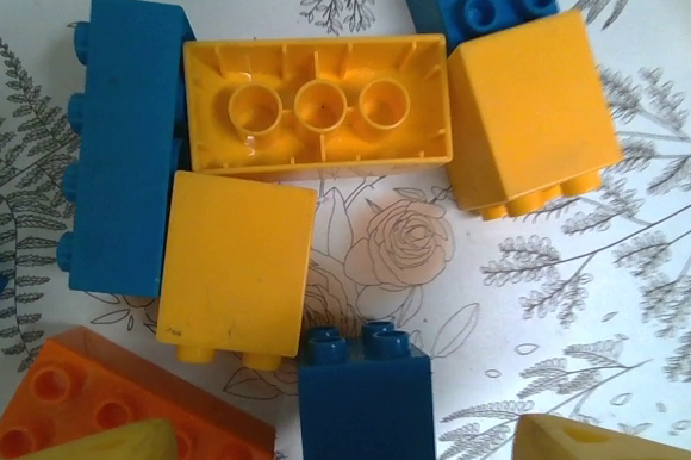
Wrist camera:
Operator: If the aim is to nudge the long blue block near (123, 148) so it ends up further from the upturned yellow block near (316, 106), should the gripper contact the long blue block near (123, 148) on its left or right side from the camera's perspective?
Robot: right
Operator: Would the long blue block near (123, 148) have to shift right in the image to move horizontally toward the upturned yellow block near (316, 106)?
Robot: yes
